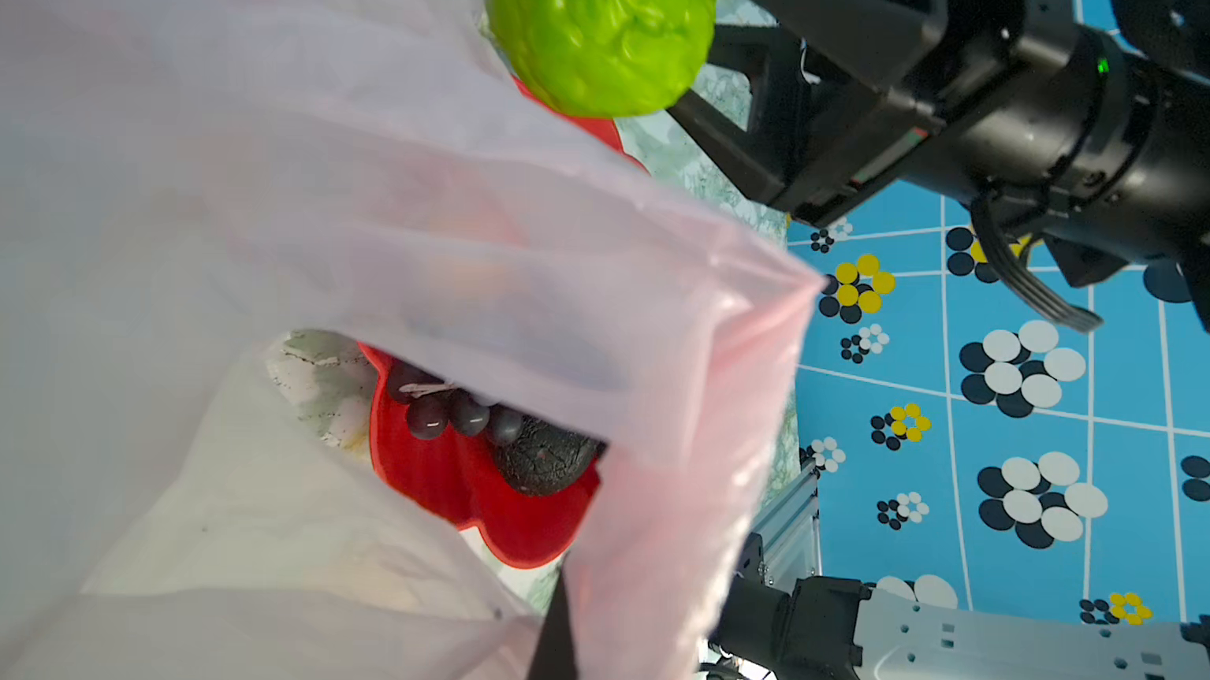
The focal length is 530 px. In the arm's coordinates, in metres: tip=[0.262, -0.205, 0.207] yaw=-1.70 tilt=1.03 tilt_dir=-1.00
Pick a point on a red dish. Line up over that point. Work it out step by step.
Red dish: at (441, 472)
Where the gripper would land: (580, 577)
Offset right in the image ≈ 0.091 m (measured parallel to the ground, though from here the point appears left of the landing spot)
Offset up in the image ≈ -0.018 m (measured parallel to the ground, though from here the point appears above the landing spot)
Image right, in the arm's axes = (cos(yaw), sin(yaw)) = (cos(-1.70), sin(-1.70)) = (-0.129, -0.992)
Image up, in the arm's axes = (-sin(yaw), cos(yaw)) = (0.992, -0.129)
Move = offset right · image right + offset up · image up = 0.091 · (-0.129, -0.992) + (-0.018) · (0.992, -0.129) = (-0.030, -0.088) m
Goal = tip + move = (0.262, -0.205) + (-0.030, -0.088) = (0.232, -0.293) m
Length of the move = √((-0.030)² + (-0.088)²) = 0.093 m
Already lined up (within 0.02 m)? 0.093 ≥ 0.02, so no
